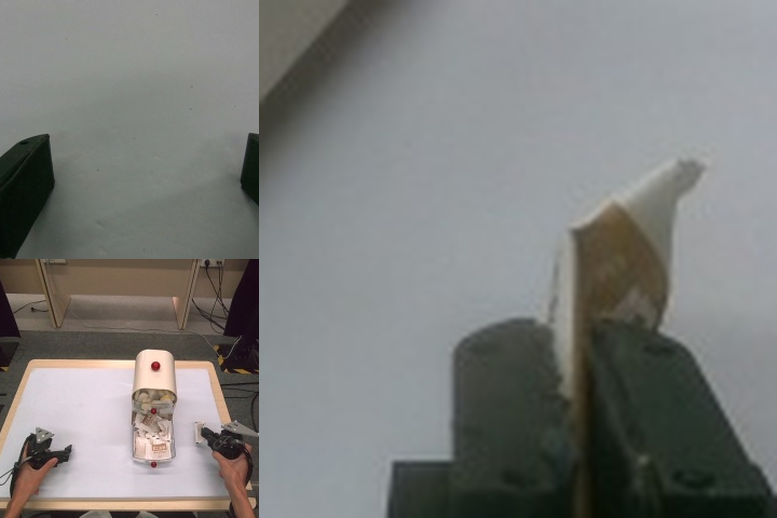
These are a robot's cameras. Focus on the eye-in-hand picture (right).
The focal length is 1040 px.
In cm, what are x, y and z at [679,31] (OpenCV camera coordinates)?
(3.6, -5.1, 23.8)

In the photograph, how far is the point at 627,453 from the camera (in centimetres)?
8.2

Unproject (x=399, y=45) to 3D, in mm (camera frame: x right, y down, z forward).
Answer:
(-28, -50, 247)

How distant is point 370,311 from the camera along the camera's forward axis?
188 millimetres

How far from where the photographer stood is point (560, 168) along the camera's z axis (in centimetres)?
21.0

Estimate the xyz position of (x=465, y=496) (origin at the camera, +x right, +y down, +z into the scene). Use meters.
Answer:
(-0.004, 0.018, 0.078)

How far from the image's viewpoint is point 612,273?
0.12 metres

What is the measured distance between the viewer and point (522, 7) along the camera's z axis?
0.827 ft

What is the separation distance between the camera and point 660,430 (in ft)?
0.27

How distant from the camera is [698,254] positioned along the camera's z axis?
189 mm

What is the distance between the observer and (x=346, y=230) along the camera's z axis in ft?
0.67

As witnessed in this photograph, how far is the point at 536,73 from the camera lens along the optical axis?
233mm
